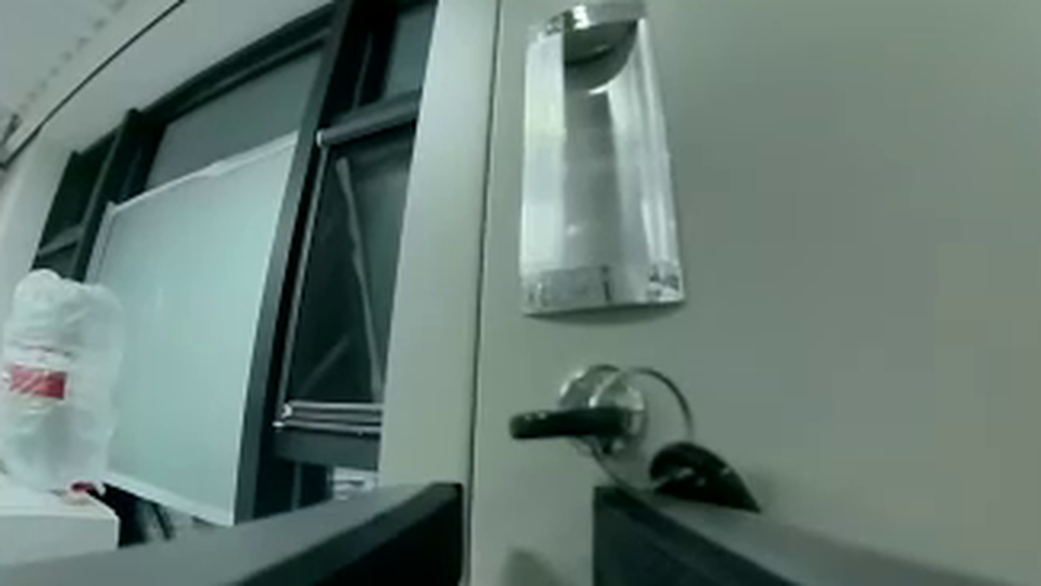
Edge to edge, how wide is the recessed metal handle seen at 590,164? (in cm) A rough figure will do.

4

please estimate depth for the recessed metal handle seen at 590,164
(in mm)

138

